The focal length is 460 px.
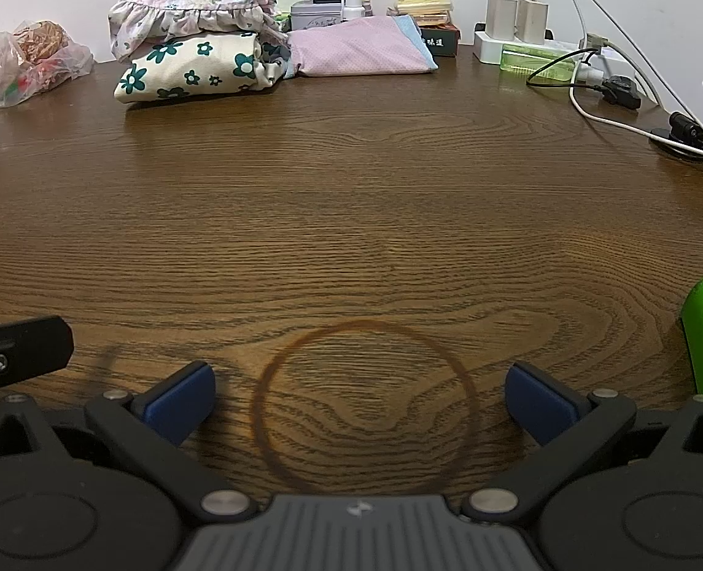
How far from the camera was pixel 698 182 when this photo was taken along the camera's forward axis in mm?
283

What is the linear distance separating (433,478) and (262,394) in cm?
6.5

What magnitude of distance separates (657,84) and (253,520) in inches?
29.71

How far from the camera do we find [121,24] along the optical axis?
332mm

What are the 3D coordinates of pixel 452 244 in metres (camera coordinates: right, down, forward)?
(0.050, -0.020, 0.221)

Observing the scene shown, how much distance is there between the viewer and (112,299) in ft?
0.63

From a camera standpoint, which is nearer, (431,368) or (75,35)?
(431,368)

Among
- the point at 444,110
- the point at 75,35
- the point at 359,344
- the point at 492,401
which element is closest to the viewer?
the point at 492,401

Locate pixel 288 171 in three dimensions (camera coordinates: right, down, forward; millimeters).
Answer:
(-40, -71, 280)

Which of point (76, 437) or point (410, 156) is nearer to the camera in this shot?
point (76, 437)

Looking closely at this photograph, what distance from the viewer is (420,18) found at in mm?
510

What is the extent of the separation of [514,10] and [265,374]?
1.722 ft

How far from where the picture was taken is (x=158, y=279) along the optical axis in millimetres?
204

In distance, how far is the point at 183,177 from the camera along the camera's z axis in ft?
0.92

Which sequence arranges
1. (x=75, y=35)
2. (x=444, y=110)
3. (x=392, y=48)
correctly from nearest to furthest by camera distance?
(x=444, y=110), (x=392, y=48), (x=75, y=35)

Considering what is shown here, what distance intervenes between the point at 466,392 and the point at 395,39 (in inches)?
16.87

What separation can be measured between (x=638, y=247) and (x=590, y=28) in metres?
0.51

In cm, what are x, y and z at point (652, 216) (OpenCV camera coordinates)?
(19.1, -4.1, 24.3)

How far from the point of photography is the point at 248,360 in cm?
16.9

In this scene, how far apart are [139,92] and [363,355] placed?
35.4cm

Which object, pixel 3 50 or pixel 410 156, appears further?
pixel 3 50

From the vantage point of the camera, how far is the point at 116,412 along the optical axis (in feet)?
0.26

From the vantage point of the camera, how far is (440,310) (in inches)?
7.36
